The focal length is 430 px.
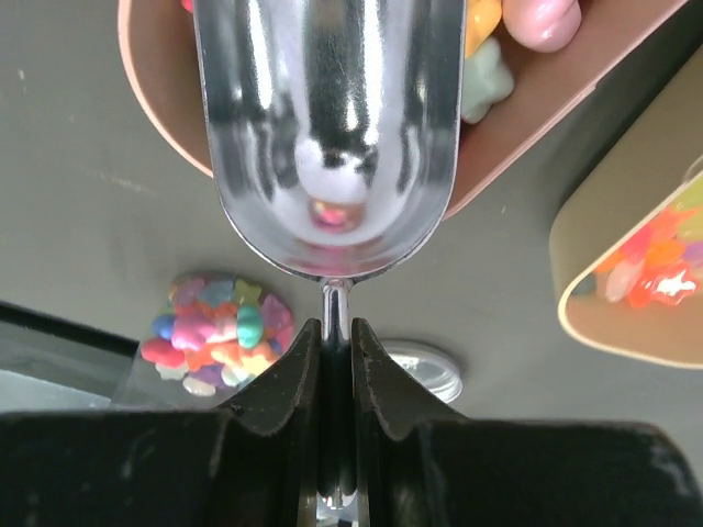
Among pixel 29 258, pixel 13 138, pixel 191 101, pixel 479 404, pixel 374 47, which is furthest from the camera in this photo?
pixel 479 404

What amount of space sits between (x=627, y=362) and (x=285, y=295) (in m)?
0.219

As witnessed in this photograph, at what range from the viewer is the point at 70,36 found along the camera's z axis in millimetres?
152

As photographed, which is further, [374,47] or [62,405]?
[62,405]

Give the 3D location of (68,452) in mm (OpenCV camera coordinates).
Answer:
(-21, 14, 31)

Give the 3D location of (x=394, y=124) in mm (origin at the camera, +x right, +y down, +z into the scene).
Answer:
(10, -31, 94)

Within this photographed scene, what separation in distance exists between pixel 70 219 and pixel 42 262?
0.065 meters

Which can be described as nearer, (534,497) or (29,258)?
(534,497)

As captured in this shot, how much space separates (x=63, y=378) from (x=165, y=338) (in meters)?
0.268

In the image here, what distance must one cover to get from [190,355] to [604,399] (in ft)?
0.948

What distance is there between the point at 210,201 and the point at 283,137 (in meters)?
0.124

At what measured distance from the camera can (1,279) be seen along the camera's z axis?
0.982 ft

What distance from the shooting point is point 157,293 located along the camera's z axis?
0.283 m

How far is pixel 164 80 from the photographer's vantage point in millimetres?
119

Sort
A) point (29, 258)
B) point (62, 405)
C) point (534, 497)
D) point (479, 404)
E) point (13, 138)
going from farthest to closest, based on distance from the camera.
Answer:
point (62, 405), point (479, 404), point (29, 258), point (13, 138), point (534, 497)

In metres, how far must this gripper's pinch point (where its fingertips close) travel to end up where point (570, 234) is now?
0.090

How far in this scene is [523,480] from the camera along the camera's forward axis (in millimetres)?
31

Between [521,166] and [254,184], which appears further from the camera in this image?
[521,166]

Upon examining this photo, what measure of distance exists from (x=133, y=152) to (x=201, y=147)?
0.082m

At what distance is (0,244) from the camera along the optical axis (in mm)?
264

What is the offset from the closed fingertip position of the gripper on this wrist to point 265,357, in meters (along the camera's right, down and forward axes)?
(-0.046, 0.032, 0.101)

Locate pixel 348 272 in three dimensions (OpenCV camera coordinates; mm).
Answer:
(-1, 1, 110)

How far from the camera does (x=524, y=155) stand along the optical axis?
0.163m

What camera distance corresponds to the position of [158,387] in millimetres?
226

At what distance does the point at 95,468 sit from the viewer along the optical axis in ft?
0.101

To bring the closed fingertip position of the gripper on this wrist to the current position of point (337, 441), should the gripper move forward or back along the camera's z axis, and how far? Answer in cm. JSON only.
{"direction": "back", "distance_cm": 4.9}

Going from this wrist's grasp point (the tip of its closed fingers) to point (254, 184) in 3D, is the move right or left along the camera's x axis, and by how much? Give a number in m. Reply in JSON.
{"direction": "left", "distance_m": 0.019}
